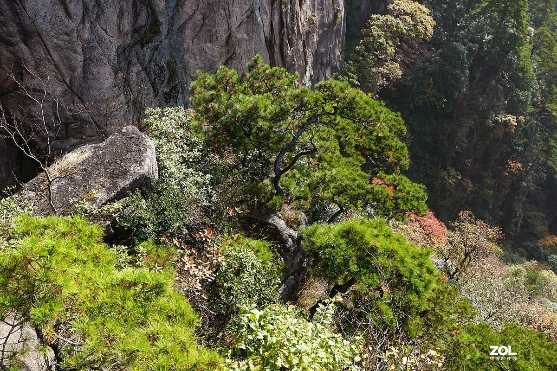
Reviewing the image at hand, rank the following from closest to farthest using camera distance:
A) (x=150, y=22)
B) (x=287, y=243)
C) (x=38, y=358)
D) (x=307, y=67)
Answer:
1. (x=38, y=358)
2. (x=287, y=243)
3. (x=150, y=22)
4. (x=307, y=67)

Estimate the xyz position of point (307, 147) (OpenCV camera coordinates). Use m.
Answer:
(0.68, -0.88, 7.16)

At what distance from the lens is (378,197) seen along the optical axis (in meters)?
6.22

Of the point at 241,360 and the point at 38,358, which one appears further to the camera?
the point at 241,360

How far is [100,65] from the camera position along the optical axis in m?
9.07

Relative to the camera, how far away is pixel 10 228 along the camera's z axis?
2242mm

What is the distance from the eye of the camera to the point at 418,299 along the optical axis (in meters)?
4.65

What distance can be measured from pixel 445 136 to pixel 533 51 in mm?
12906

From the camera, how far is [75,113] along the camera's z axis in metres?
8.85

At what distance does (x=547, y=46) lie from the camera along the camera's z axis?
24938 mm

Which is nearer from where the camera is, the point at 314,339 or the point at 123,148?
the point at 314,339

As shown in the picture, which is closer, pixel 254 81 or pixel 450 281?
pixel 254 81

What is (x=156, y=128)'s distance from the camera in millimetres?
6504

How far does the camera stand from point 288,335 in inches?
96.6

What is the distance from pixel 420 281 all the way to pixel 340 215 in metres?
4.32

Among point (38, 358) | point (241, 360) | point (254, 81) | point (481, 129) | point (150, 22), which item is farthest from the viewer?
point (481, 129)

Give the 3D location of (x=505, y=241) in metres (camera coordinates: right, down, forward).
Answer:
(16.25, 4.00, 22.14)

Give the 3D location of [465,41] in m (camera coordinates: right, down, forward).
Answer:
(11.99, -9.26, 19.81)

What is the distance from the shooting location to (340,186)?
6410 millimetres

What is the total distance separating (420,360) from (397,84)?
20062 millimetres

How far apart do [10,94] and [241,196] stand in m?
7.26

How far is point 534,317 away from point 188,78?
14028mm

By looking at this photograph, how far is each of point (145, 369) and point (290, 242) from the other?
4.42 metres
